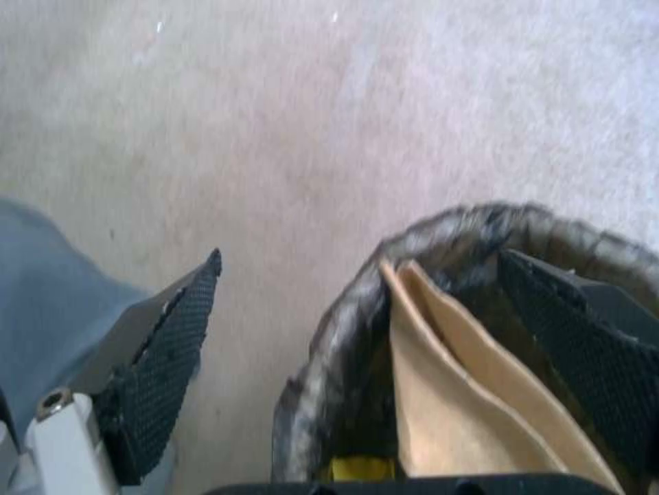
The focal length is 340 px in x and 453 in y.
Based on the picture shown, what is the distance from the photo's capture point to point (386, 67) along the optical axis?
2.145 ft

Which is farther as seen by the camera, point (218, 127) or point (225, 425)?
point (218, 127)

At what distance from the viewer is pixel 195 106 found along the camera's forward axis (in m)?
0.618

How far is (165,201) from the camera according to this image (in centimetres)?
54.6

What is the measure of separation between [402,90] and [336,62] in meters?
0.137

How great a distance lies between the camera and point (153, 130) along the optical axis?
23.54 inches

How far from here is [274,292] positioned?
0.491m

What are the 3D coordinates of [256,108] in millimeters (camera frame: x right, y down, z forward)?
(-133, -195, 615)

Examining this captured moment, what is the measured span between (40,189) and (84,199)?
0.083m

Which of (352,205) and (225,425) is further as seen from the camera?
(352,205)

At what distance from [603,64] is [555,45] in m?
0.092

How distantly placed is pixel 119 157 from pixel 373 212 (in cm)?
44.2

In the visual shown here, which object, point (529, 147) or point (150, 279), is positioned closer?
point (150, 279)

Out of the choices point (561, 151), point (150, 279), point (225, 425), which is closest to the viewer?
point (225, 425)

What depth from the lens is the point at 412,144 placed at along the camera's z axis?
58.9cm

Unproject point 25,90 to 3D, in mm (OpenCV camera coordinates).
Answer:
(-574, -228, 628)

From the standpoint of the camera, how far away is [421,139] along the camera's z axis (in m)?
0.593

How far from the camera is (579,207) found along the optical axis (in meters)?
0.543

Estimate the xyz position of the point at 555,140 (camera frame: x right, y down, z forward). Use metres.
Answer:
(0.401, -0.147, 0.591)

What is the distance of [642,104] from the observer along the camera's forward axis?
623 mm

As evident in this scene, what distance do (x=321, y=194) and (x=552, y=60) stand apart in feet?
1.699

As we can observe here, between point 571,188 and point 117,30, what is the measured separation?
895 millimetres

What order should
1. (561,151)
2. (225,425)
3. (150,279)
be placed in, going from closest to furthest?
(225,425) → (150,279) → (561,151)
